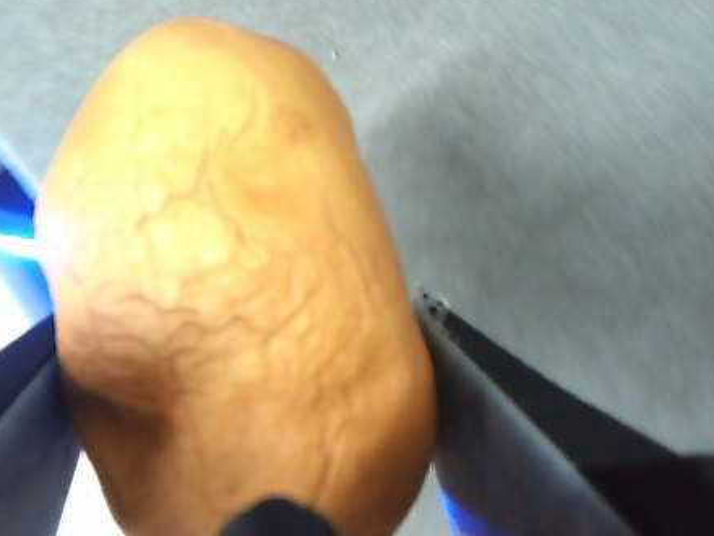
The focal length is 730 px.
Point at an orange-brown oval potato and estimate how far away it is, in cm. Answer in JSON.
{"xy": [245, 363], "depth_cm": 8.6}
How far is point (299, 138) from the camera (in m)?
0.10
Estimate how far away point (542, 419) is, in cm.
8.9
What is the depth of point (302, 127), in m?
0.10
